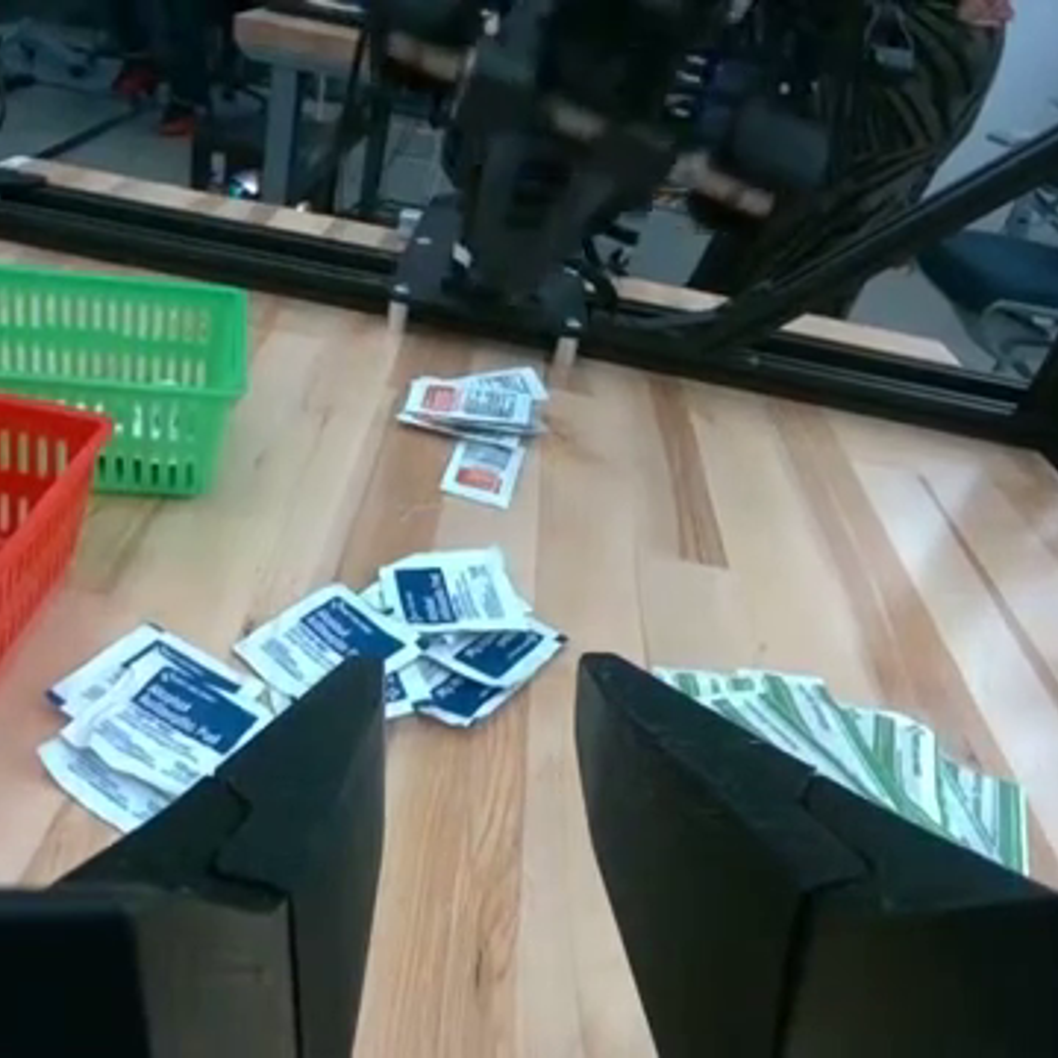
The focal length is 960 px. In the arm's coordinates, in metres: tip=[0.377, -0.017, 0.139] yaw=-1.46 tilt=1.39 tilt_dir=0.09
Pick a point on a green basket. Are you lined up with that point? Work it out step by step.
Green basket: at (116, 348)
Where the gripper would land, going straight down: below the picture
Error right in the picture ≈ -0.139 m
Error up in the picture ≈ 0.359 m
Picture right, in the arm's axes = (cos(yaw), sin(yaw)) = (cos(-1.46), sin(-1.46)) = (0.111, -0.994)
Picture up, in the arm's axes = (-sin(yaw), cos(yaw)) = (0.994, 0.111)
Move = error right × picture right + error up × picture up = -0.139 × (0.111, -0.994) + 0.359 × (0.994, 0.111) = (0.341, 0.178) m
Goal = tip + move = (0.377, -0.017) + (0.341, 0.178) = (0.718, 0.161) m
Length of the move = √(0.341² + 0.178²) = 0.385 m
Lined up (within 0.02 m)? 0.385 ≥ 0.02, so no
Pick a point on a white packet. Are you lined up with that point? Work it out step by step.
White packet: at (330, 630)
Where the gripper would land, going straight down: below the picture
Error right in the picture ≈ -0.022 m
Error up in the picture ≈ 0.193 m
Picture right, in the arm's axes = (cos(yaw), sin(yaw)) = (cos(-1.46), sin(-1.46)) = (0.111, -0.994)
Picture up, in the arm's axes = (-sin(yaw), cos(yaw)) = (0.994, 0.111)
Move = error right × picture right + error up × picture up = -0.022 × (0.111, -0.994) + 0.193 × (0.994, 0.111) = (0.189, 0.043) m
Goal = tip + move = (0.377, -0.017) + (0.189, 0.043) = (0.566, 0.026) m
Length of the move = √(0.189² + 0.043²) = 0.194 m
Lined up (within 0.02 m)? 0.194 ≥ 0.02, so no
